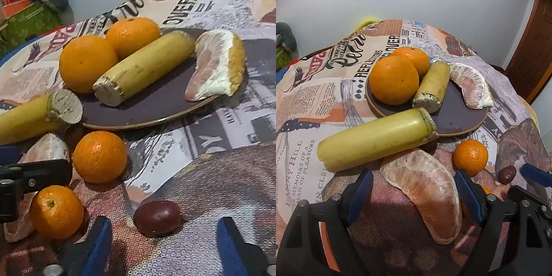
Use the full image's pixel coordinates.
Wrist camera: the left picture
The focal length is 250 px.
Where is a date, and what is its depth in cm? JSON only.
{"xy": [158, 217], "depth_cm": 13.0}
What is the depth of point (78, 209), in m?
0.144
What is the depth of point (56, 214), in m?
0.134
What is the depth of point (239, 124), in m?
0.177
